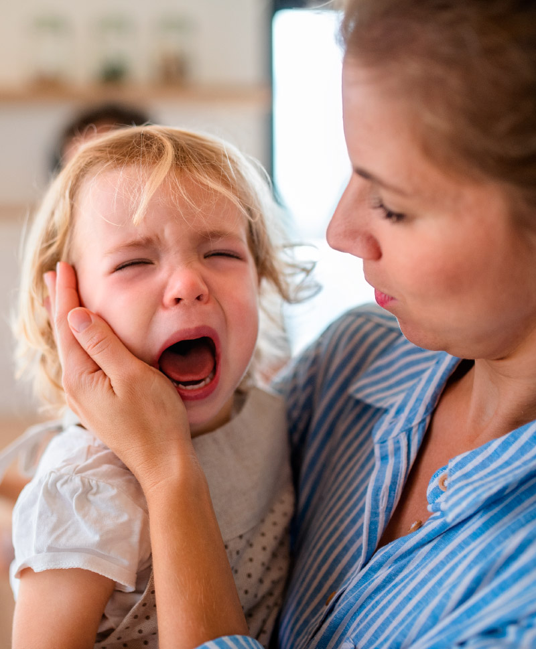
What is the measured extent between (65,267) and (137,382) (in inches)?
11.3

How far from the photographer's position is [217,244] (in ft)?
3.56

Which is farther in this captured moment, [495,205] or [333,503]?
[333,503]

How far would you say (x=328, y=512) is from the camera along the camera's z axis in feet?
3.54

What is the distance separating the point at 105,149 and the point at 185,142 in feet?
0.48

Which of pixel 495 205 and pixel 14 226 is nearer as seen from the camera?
pixel 495 205

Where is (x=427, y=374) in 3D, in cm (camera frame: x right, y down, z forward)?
(28, 9, 107)

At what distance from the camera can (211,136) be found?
1.25m

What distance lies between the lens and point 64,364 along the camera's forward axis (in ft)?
3.18

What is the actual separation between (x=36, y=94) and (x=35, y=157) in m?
0.42

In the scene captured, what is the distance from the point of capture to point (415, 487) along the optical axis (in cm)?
98

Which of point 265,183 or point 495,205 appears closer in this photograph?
point 495,205

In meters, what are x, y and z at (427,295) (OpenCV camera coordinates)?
(0.20, -0.04, 0.77)

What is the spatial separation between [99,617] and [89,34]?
141 inches

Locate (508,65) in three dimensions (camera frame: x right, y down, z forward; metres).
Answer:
(0.26, -0.28, 0.65)

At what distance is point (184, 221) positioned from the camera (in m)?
1.03

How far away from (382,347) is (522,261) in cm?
52

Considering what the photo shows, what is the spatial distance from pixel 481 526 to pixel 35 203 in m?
3.37

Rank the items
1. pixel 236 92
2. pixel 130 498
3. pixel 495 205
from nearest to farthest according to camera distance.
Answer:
pixel 495 205
pixel 130 498
pixel 236 92

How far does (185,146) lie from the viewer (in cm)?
112

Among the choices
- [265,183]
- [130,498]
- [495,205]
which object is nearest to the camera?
[495,205]

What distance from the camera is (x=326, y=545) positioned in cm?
102

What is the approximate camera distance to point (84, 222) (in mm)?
1083
